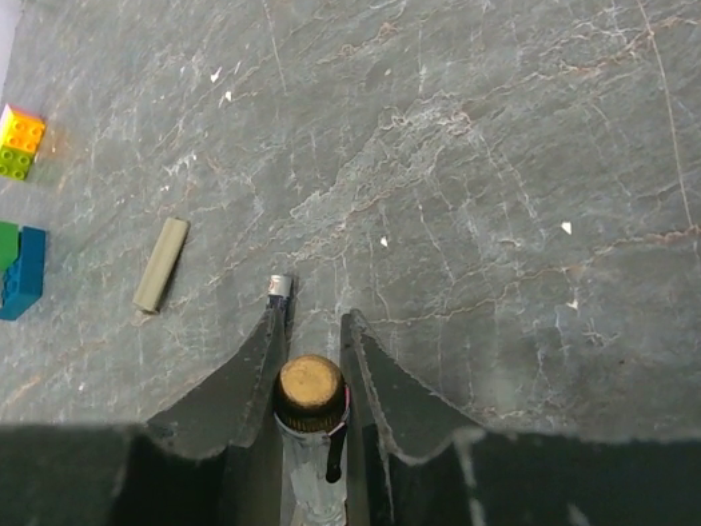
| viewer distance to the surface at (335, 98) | 0.267 m |
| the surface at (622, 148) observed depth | 0.175 m |
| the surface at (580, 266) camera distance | 0.176 m |
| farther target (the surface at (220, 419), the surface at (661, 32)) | The surface at (661, 32) |
